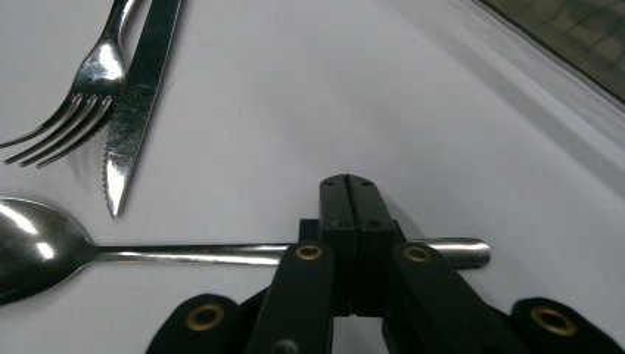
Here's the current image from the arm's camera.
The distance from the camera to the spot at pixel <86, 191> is 4.7 inches.
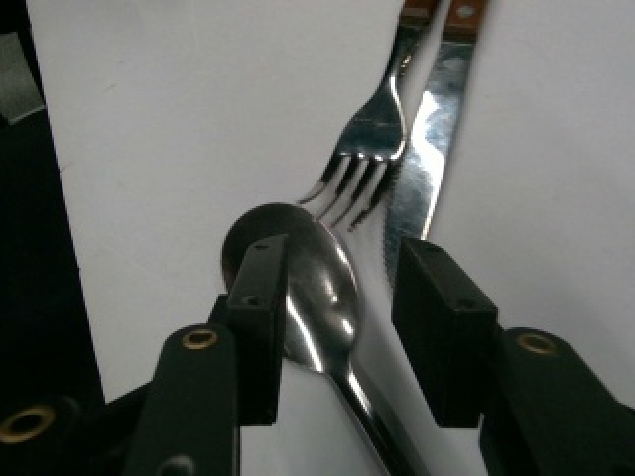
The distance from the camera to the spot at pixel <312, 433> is 4.5 inches.
